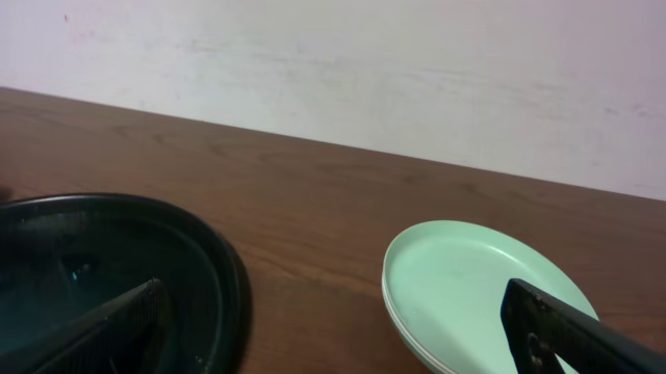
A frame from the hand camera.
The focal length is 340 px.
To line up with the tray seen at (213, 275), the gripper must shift left.
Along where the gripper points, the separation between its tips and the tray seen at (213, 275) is 180 millimetres.
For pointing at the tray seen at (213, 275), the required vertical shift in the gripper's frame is down.
